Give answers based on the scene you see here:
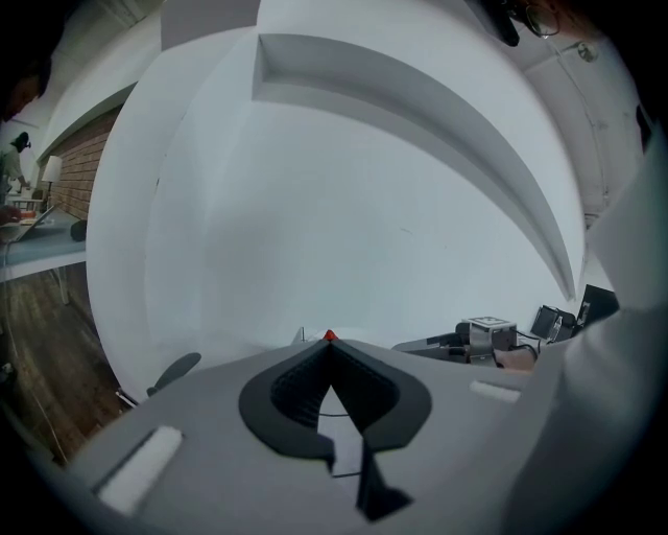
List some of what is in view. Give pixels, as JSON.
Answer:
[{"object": "strawberry", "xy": [330, 335]}]

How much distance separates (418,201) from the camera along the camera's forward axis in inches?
16.57

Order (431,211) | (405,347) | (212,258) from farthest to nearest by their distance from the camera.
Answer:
(431,211) → (212,258) → (405,347)

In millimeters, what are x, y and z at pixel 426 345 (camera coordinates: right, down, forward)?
(126, 109, 186)

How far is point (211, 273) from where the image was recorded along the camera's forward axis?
12.36 inches

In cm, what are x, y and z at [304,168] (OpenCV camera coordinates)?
(-7.5, -24.3, 35.1)

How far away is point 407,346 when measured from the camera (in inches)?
7.99

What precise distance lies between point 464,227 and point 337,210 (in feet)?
1.567

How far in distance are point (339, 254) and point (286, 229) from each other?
0.138 meters

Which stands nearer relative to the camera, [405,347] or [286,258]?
[405,347]

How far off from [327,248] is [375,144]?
33.0 cm

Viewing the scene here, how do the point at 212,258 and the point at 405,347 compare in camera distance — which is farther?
the point at 212,258

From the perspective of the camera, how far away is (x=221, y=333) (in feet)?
1.054

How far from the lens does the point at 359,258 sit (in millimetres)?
387

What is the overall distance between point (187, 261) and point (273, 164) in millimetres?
317

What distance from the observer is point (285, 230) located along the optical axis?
34.6 centimetres

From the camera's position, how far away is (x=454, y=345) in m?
0.169

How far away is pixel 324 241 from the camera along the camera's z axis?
36.7 cm
